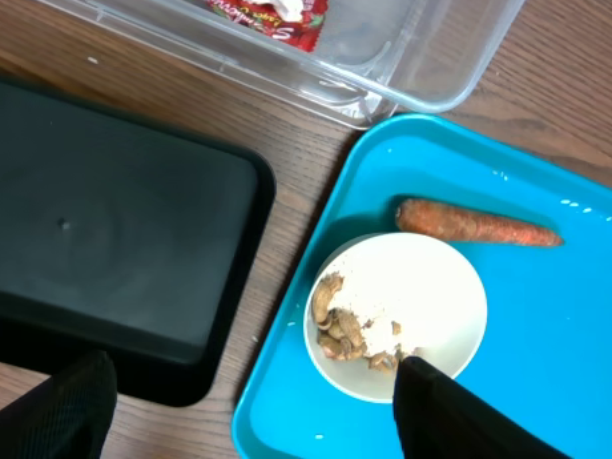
- Which direction, left or right, would you tug the black tray at (47, 228) to get it nearer the middle of the image?
[1] left [2] right
- [2]
- Would the white bowl at (431, 273) appear on the right or left if this photo were shown mirrored?
[1] left [2] right
- [1]
